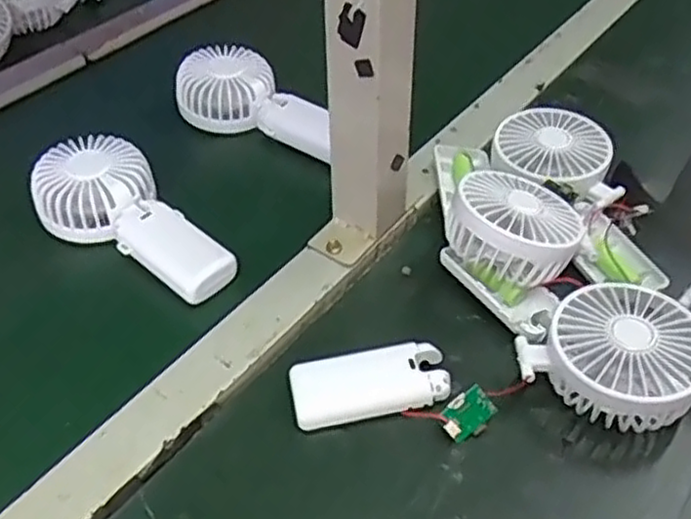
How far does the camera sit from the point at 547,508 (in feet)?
1.263

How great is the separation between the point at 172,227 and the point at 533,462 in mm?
290

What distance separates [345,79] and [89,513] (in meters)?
0.290

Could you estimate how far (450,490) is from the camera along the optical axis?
395 millimetres

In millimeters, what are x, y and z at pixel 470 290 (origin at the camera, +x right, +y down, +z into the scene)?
(84, 21, 485)

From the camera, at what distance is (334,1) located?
0.418 metres

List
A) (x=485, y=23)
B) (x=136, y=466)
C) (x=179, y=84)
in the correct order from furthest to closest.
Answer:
(x=485, y=23), (x=179, y=84), (x=136, y=466)

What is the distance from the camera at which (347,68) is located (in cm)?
43.9

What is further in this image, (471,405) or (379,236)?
(379,236)

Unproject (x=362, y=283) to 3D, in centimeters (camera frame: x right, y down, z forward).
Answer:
(1.2, 1.7, 51.3)

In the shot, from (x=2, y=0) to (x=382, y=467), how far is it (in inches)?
24.79

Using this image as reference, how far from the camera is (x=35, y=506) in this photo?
0.382m

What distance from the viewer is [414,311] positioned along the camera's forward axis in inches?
19.50

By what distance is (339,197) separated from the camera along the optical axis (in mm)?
524

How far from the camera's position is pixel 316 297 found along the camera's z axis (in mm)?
492

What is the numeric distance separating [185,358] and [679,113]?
19.78 inches

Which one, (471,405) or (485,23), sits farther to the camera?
(485,23)

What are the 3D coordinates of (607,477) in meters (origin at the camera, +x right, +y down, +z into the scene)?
(0.146, 0.121, 0.400)

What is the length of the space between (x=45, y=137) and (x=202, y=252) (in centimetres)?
23.3

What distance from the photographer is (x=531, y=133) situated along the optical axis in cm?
54.6

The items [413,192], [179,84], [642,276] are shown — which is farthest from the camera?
[179,84]

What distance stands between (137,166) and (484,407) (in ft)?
1.043

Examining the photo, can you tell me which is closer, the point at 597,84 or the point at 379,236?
the point at 379,236
